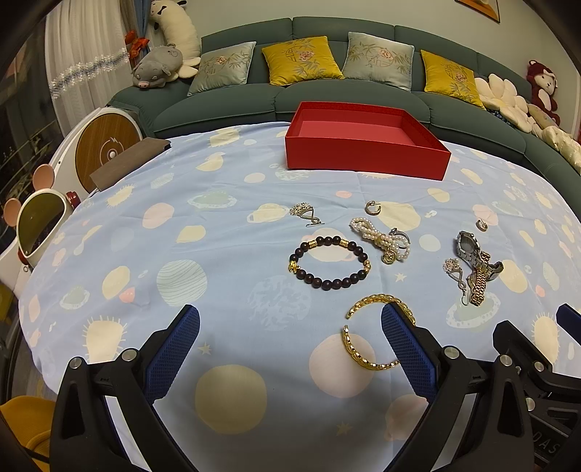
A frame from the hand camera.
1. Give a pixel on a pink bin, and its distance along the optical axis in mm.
I don't see any pink bin in this image.
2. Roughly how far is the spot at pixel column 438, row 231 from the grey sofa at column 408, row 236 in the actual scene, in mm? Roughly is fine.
The camera can't see the grey sofa from here.
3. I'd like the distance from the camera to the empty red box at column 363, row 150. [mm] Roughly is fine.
267 millimetres, roughly.
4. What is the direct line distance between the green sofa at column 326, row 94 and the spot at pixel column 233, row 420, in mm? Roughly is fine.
About 1048 millimetres apart.
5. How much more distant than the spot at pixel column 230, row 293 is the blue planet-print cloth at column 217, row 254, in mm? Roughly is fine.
By about 29 millimetres.
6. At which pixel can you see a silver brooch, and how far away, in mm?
column 306, row 212, 241 millimetres
